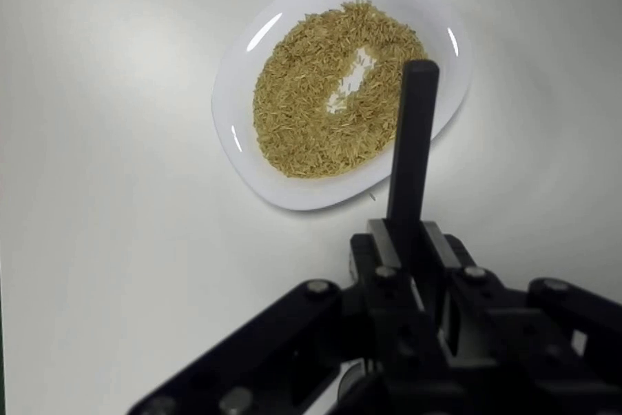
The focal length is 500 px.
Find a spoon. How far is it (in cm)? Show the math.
Location: (413, 146)
Endpoints: (393, 160), (427, 164)
Size in the image = sqrt((427 - 393)^2 + (164 - 160)^2) = 34 px
True size: about 1.1 cm
Depth = focal length * true size / size in the image = 500 * 1.1 / 34 = 16.2 cm
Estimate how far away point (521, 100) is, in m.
0.361
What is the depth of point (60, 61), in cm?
63.0
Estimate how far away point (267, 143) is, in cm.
41.9
